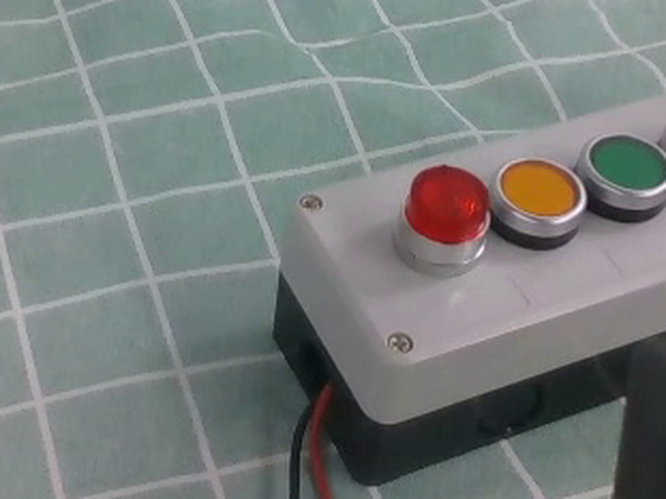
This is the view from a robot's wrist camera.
camera proximity the surface at x=589, y=476 vs the surface at x=532, y=3: The surface at x=589, y=476.
the surface at x=604, y=495–the surface at x=369, y=71 distance: 207mm.
more distant of the surface at x=604, y=495 / the surface at x=369, y=71: The surface at x=369, y=71.
the grey rectangular plastic switch box @ x=589, y=290 depth value: 393mm.
straight-line distance the grey rectangular plastic switch box @ x=589, y=290 to the surface at x=493, y=343: 36mm.
dist the surface at x=589, y=476 to the surface at x=622, y=296: 64mm.
spatial distance the surface at x=91, y=444 to the surface at x=532, y=3: 295mm.
